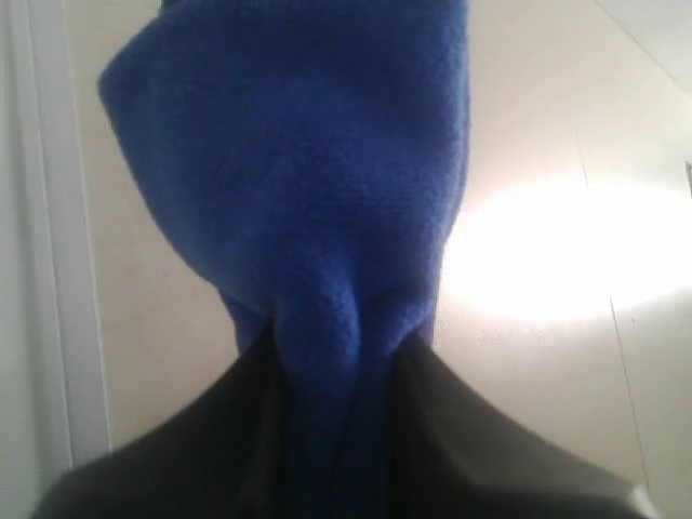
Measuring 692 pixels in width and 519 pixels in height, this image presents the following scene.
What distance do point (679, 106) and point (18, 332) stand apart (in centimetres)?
89.7

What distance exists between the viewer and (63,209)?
154 millimetres

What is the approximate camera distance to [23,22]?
154 millimetres

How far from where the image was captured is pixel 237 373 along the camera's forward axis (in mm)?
85

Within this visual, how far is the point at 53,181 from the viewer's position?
153 millimetres

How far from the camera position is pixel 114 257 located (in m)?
0.161

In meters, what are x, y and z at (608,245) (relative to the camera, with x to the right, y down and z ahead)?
(0.223, 0.009, 0.453)

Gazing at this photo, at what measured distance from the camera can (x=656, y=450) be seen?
430mm

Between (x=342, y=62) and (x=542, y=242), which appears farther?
(x=542, y=242)

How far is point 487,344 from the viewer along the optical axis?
28.7 centimetres

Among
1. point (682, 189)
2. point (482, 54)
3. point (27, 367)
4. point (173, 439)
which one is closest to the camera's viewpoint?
point (173, 439)

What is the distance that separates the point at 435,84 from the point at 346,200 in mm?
28

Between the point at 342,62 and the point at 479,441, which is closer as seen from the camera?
the point at 479,441

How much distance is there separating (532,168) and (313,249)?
315 mm

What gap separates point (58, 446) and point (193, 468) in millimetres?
110

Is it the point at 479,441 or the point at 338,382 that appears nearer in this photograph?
the point at 479,441

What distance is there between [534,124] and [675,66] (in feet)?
1.708

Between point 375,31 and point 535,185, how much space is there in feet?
0.996

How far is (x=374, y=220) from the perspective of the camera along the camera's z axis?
3.93 inches

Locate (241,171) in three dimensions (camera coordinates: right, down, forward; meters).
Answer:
(-0.020, -0.012, 0.104)

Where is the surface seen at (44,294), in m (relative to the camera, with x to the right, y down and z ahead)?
(-0.079, 0.016, 0.141)

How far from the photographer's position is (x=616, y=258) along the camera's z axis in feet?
1.514

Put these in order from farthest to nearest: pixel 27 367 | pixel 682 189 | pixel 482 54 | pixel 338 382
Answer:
pixel 682 189
pixel 482 54
pixel 27 367
pixel 338 382
